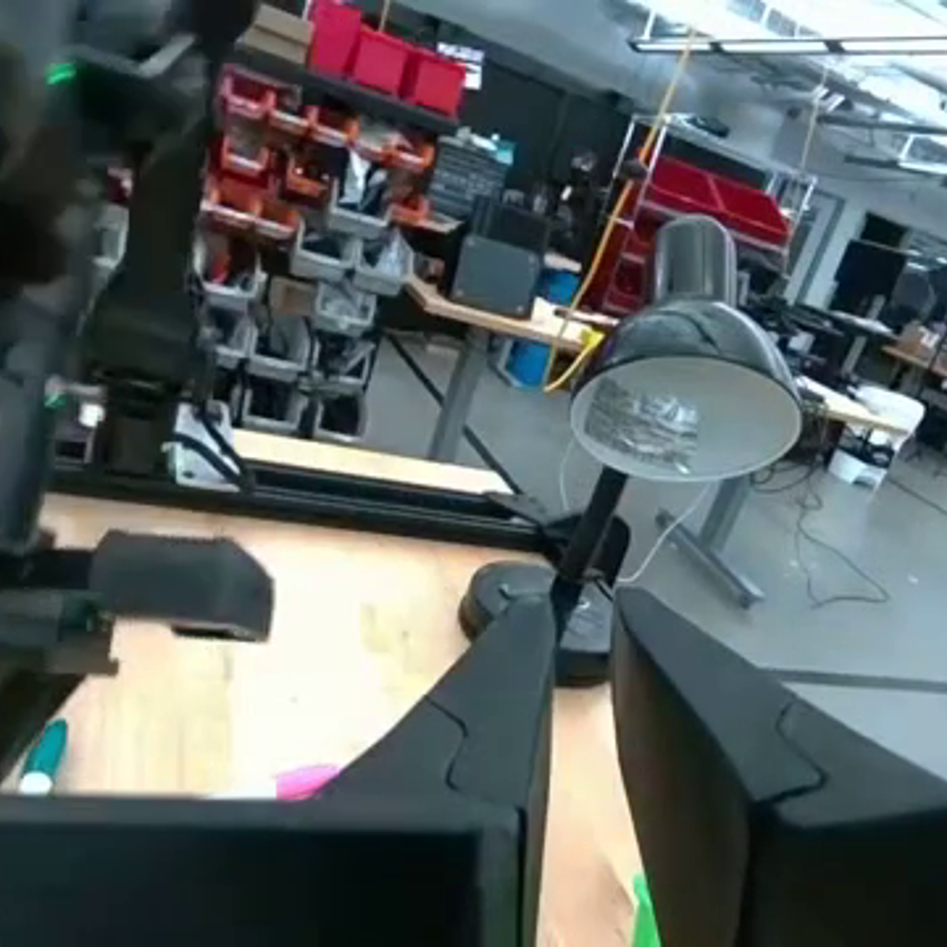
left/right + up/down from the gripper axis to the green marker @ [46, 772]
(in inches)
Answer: In the tool frame, pointing the fingers straight at the green marker @ [46, 772] calls for a shift of 8.3 in left and 7.9 in down.
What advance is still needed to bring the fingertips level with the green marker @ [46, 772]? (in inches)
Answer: 8.3 in forward.
